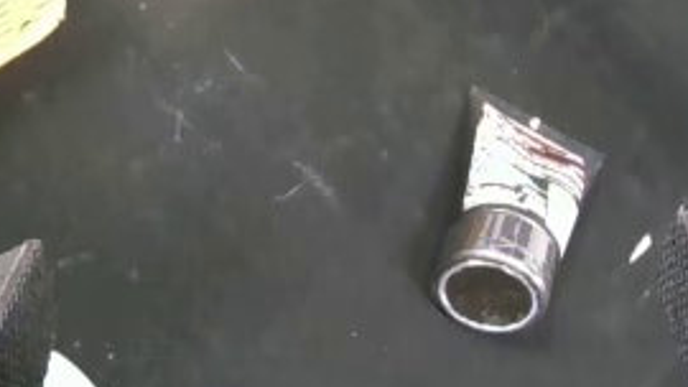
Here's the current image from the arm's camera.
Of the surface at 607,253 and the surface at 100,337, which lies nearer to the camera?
The surface at 100,337.

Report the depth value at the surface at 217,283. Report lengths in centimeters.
About 33.5 cm.

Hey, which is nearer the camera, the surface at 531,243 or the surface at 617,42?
The surface at 531,243.

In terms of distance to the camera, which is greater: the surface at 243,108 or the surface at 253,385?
The surface at 243,108.

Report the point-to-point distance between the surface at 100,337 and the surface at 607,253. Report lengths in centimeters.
About 24.5 cm.

